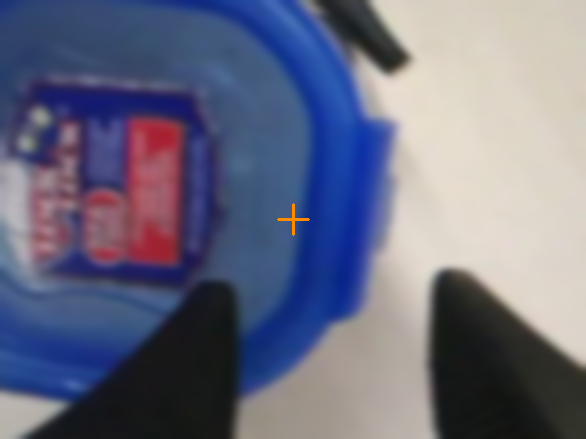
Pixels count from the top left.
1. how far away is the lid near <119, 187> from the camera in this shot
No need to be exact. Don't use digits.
thirteen centimetres
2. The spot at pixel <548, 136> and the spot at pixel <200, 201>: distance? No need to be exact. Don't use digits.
twenty-one centimetres
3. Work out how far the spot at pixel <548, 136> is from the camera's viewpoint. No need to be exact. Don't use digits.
thirty centimetres
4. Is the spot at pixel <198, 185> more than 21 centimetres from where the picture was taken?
no
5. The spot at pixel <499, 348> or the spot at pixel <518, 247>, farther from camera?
the spot at pixel <518, 247>
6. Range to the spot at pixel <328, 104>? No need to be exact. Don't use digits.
twelve centimetres
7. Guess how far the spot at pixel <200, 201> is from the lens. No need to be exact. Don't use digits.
thirteen centimetres
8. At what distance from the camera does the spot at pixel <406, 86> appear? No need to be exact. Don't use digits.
thirty centimetres
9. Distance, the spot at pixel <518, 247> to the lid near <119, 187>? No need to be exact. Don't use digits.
twenty centimetres
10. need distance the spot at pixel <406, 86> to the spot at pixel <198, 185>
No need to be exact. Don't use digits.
nineteen centimetres
